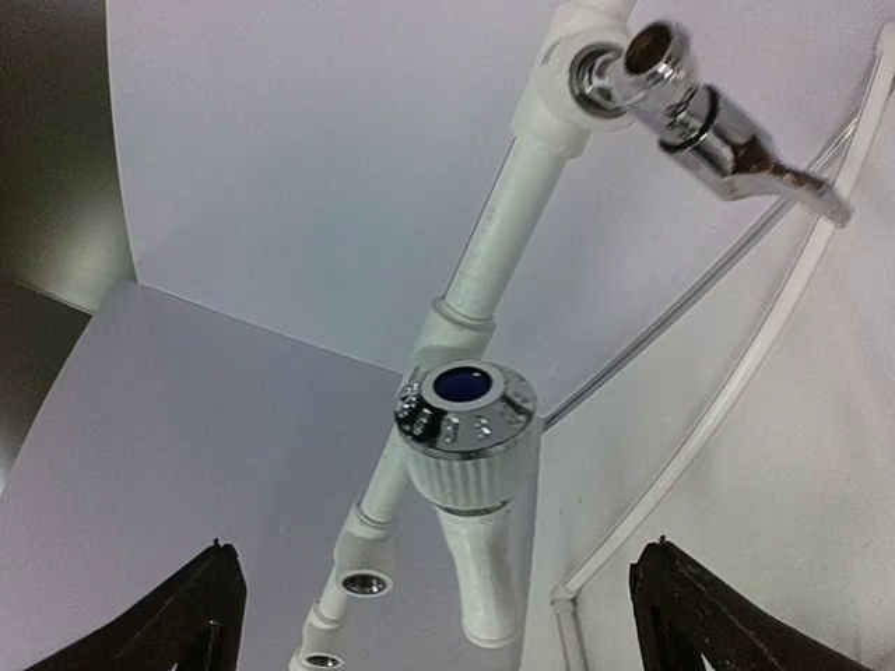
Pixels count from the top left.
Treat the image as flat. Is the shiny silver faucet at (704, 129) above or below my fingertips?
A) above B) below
A
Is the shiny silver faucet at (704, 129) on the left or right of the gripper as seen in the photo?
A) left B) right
B
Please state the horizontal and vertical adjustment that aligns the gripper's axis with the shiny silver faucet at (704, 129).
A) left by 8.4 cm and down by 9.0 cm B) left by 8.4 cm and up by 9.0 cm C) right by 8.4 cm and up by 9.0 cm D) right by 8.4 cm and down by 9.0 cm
C
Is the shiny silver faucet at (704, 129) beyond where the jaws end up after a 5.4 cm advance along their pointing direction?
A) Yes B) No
A
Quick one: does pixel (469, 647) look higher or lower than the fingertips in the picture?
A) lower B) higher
A
